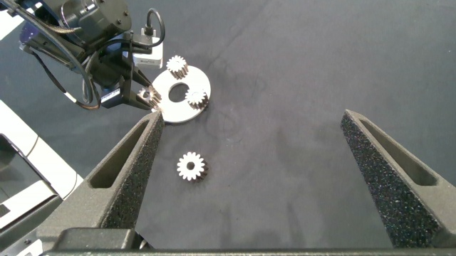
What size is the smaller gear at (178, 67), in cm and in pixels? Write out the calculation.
Real span ≈ 4.8 cm
Edges: (170, 59), (186, 75)
Span in pixels = sqrt((186 - 170)^2 + (75 - 59)^2) = 23 px
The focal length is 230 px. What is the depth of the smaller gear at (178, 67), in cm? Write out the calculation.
Distance from the camera = focal length * real span / span in pixels = 230 * 4.8 / 23 = 48.0 cm
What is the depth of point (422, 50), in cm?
46.2
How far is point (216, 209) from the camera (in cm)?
40.5
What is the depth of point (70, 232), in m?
0.062
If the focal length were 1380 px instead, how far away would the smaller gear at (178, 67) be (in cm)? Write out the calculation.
Distance from the camera = focal length * real span / span in pixels = 1380 * 4.8 / 23 = 288.0 cm
